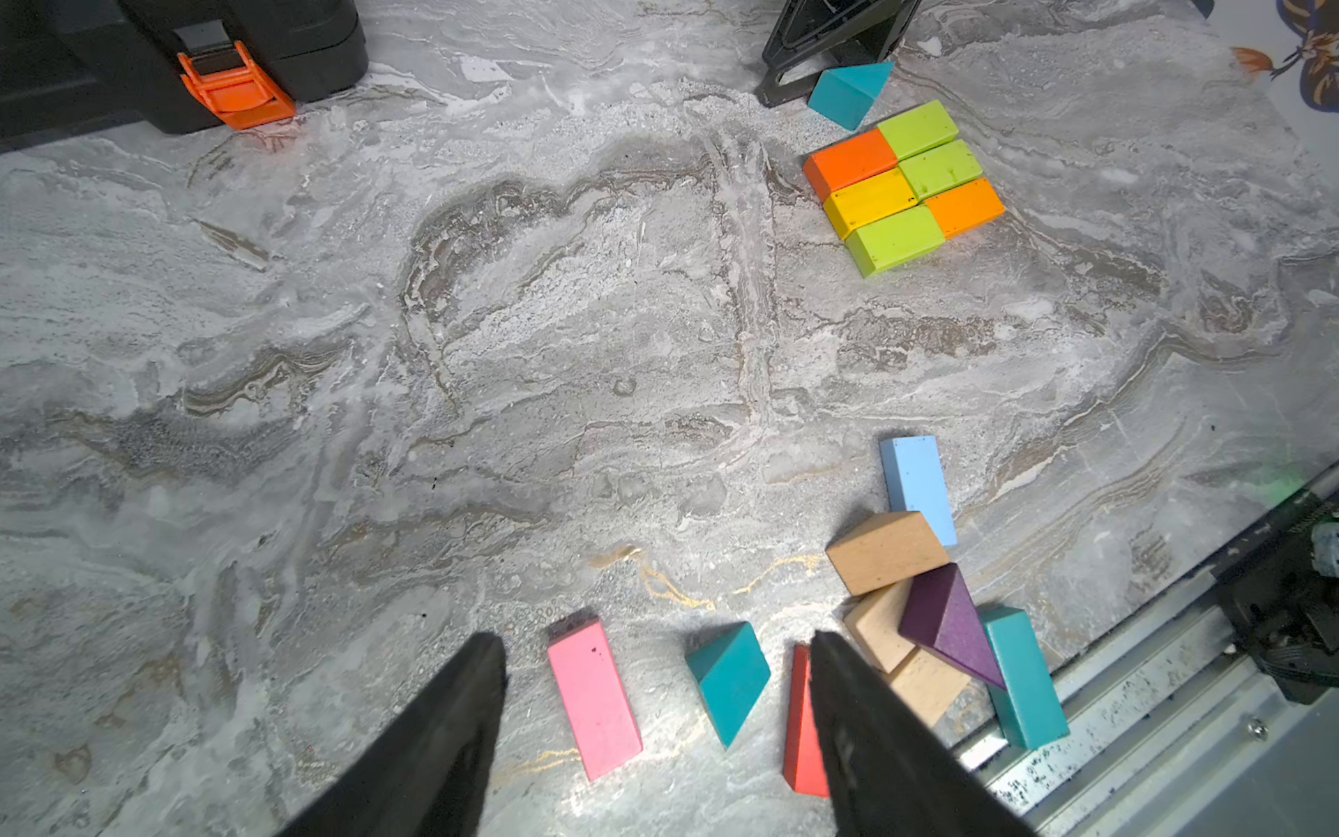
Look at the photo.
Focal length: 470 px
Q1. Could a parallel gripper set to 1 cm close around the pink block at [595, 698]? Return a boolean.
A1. False

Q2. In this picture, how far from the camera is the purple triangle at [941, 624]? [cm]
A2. Roughly 23.0 cm.

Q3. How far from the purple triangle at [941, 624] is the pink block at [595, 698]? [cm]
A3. Best guess: 17.4 cm.

